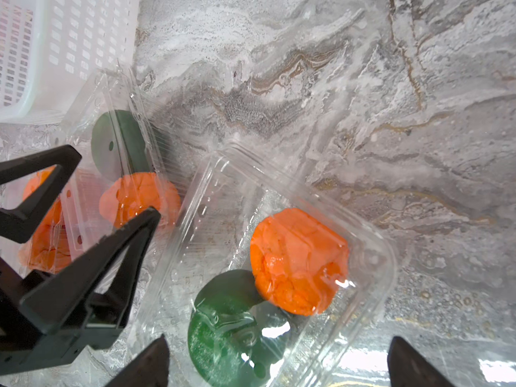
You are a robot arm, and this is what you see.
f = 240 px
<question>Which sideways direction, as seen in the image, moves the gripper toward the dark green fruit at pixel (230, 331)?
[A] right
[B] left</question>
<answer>B</answer>
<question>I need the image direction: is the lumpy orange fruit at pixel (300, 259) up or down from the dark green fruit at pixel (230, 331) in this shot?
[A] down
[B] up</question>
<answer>B</answer>
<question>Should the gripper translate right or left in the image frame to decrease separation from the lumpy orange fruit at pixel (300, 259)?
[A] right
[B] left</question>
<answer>A</answer>
